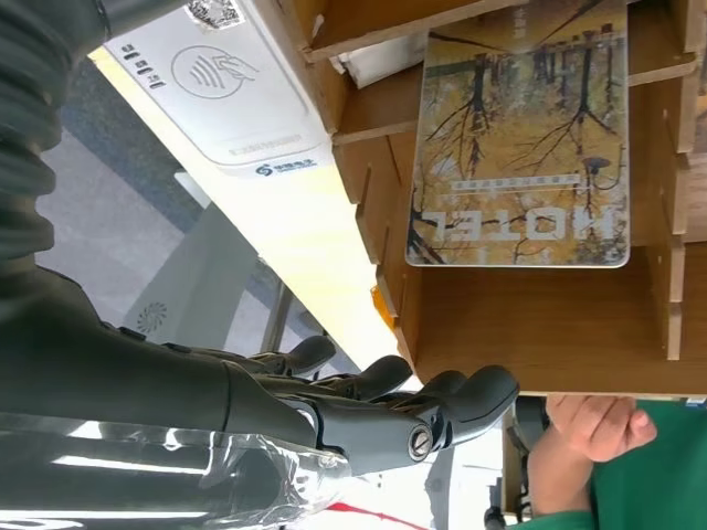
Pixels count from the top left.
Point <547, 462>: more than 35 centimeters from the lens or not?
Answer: Yes.
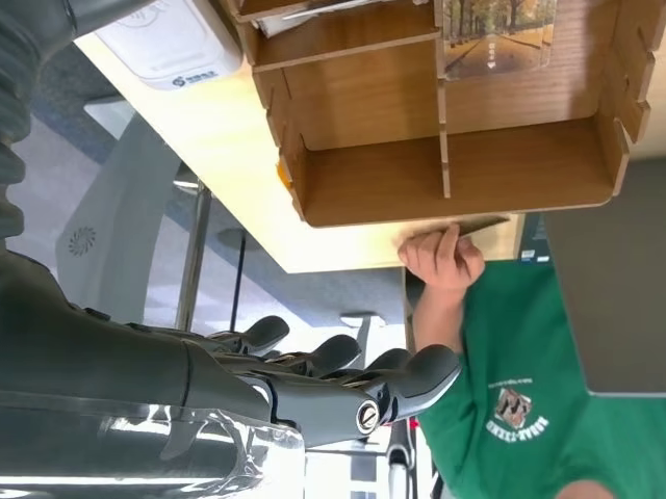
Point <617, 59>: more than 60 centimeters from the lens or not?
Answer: No.
